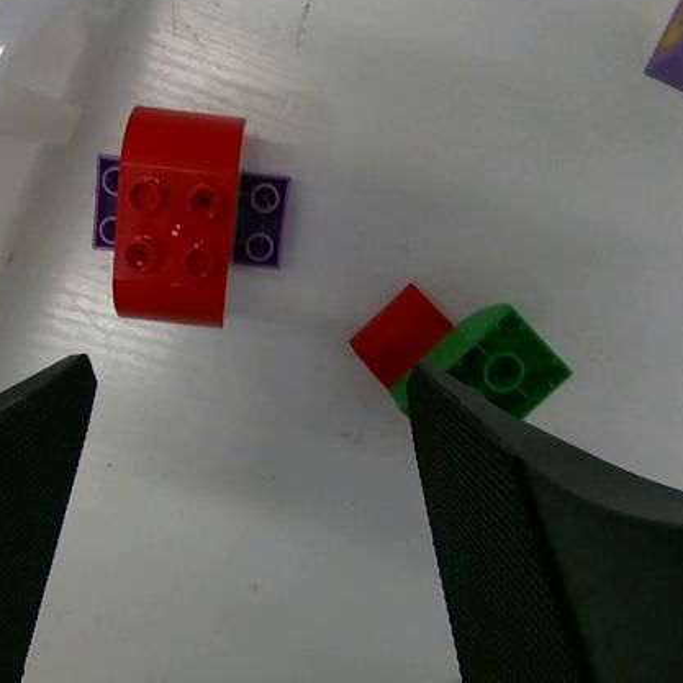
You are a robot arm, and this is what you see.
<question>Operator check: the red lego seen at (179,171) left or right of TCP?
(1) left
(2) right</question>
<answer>(1)</answer>
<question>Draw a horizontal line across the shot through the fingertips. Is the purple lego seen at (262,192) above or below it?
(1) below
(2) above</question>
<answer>(2)</answer>
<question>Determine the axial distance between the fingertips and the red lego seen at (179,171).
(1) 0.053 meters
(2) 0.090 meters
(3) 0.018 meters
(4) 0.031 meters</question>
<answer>(1)</answer>
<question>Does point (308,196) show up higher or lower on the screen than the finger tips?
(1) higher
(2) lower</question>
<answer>(1)</answer>
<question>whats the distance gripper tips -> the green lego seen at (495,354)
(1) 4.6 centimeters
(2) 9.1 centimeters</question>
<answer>(2)</answer>
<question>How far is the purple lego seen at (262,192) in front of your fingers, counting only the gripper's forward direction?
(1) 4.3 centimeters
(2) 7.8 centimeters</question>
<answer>(2)</answer>
